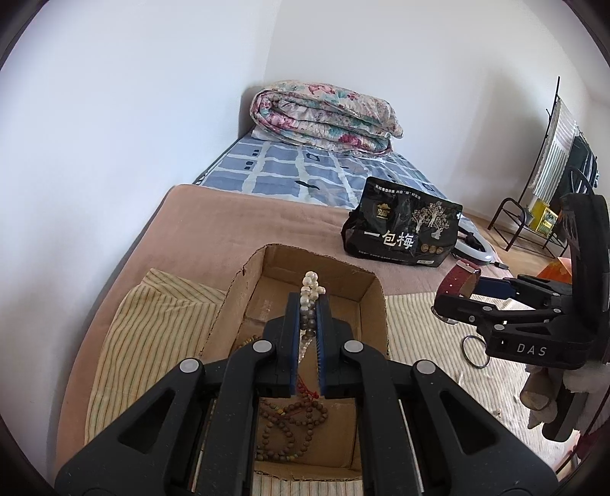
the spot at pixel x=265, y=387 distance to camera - 6.2 cm
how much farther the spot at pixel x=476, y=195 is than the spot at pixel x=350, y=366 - 166.7 cm
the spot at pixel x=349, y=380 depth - 6.3 cm
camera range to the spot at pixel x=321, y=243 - 44.9 cm
